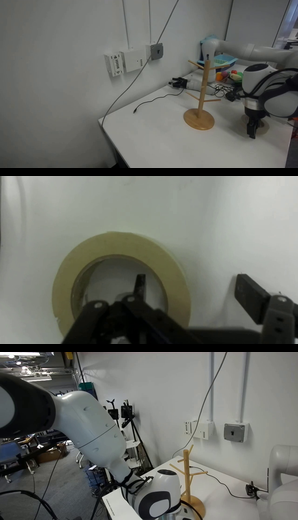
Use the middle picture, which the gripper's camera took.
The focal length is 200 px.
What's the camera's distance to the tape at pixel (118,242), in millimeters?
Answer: 143
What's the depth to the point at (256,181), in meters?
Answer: 0.147
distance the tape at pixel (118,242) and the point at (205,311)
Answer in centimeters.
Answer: 9.2
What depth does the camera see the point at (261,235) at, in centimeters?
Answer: 15.1
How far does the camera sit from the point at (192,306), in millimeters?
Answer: 168
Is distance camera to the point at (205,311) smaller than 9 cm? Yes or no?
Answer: No
